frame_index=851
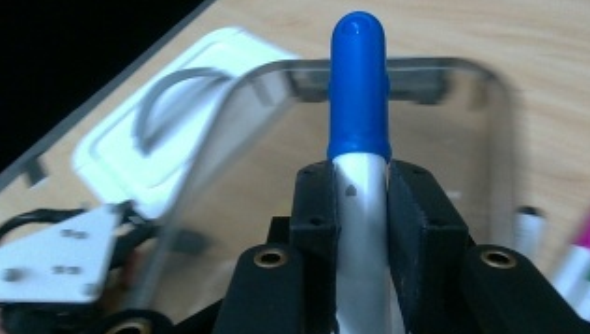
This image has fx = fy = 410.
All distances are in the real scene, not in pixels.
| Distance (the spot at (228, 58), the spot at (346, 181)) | 40.2 centimeters |
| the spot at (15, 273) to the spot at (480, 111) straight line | 24.5 centimeters |
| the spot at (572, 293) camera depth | 23.5 centimeters |
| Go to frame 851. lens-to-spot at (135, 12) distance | 67.4 centimeters |
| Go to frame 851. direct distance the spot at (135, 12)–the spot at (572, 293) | 69.3 centimeters |
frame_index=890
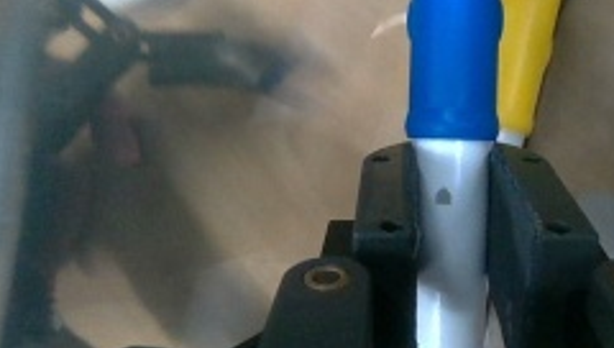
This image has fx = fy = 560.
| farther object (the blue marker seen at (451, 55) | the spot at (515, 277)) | The blue marker seen at (451, 55) |
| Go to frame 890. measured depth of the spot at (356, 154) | 18.0 centimeters |
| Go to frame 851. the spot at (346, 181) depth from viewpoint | 10.6 centimeters |
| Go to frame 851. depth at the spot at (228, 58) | 47.6 centimeters |
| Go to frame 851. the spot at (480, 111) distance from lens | 18.6 centimeters |
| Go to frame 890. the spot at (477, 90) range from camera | 10.1 centimeters |
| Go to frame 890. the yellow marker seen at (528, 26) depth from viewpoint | 13.5 centimeters |
